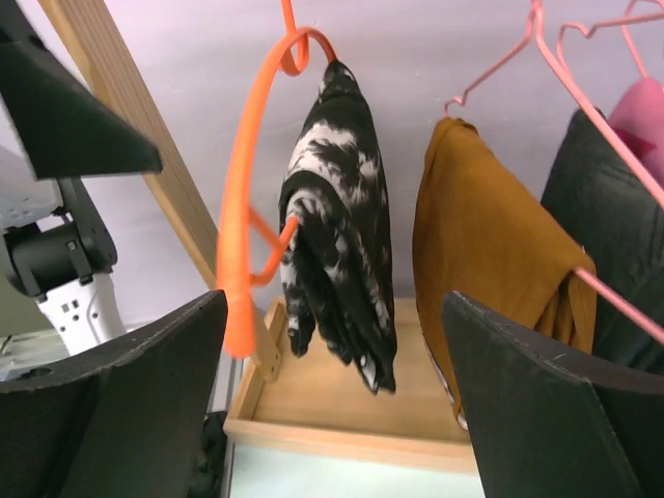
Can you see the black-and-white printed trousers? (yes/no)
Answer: Yes
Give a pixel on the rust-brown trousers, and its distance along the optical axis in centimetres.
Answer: (488, 259), 34.0 centimeters
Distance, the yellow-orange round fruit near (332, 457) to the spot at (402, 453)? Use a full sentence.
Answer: I can't tell, because I don't see any yellow-orange round fruit.
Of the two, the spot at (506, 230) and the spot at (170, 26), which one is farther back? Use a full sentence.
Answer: Of the spot at (506, 230) and the spot at (170, 26), the camera is farther from the spot at (170, 26).
